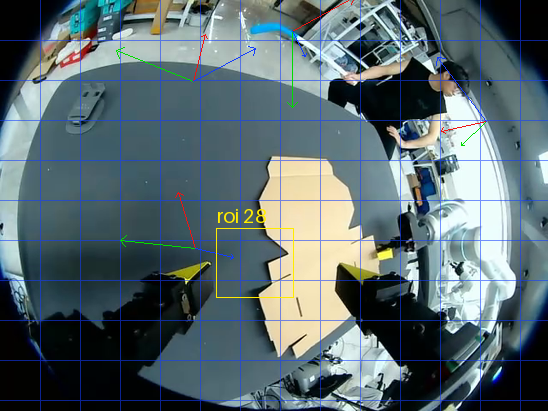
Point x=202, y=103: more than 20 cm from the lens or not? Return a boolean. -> True
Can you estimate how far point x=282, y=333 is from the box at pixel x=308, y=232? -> 19.8 cm
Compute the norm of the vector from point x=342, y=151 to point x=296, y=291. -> 39.1 cm
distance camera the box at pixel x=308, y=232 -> 34.1 cm
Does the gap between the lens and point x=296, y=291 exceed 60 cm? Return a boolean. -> False
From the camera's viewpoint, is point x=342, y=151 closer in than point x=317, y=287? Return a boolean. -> False
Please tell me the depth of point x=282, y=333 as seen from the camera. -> 25.5 cm
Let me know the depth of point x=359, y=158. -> 53.7 cm
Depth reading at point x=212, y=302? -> 22.0 cm
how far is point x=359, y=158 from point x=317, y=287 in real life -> 42.5 cm
